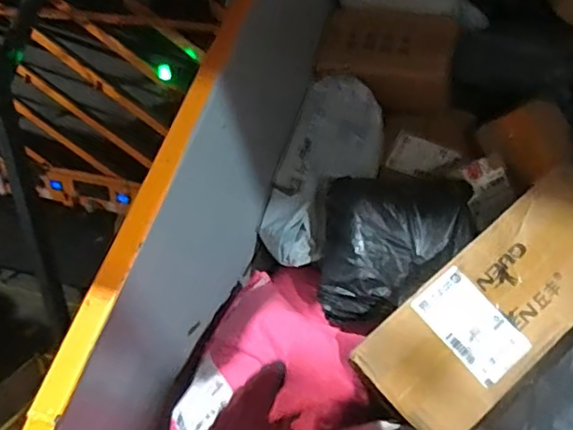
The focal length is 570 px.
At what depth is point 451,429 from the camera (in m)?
0.626

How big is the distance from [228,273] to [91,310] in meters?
0.260

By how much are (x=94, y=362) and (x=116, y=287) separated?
0.098m

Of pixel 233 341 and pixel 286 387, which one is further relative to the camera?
pixel 233 341

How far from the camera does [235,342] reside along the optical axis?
67.2 cm

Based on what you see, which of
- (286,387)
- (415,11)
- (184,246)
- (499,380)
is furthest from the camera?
(415,11)

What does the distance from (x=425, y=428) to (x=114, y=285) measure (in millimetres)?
370

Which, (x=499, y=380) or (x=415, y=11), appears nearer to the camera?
(x=499, y=380)

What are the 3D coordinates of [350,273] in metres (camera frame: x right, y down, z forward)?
(0.086, 0.077, 0.755)

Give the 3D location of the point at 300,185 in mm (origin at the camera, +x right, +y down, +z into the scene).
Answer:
(22, -46, 899)

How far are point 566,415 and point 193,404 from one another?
42.3 cm

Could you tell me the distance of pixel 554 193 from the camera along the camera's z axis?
0.709 metres

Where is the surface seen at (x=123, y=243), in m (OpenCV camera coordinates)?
(-0.171, 0.030, 0.615)

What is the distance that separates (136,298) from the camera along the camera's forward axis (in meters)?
0.666

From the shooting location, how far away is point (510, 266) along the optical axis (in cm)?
68.8

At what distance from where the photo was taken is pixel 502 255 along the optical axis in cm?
69.4

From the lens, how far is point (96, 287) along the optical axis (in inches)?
23.56

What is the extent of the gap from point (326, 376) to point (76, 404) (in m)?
0.281

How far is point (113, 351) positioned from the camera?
0.654m

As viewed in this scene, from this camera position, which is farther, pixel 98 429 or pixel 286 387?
pixel 98 429

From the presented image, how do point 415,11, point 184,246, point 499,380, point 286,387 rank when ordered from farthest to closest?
point 415,11, point 184,246, point 499,380, point 286,387

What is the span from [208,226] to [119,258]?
0.147 metres

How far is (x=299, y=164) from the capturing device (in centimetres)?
91.3
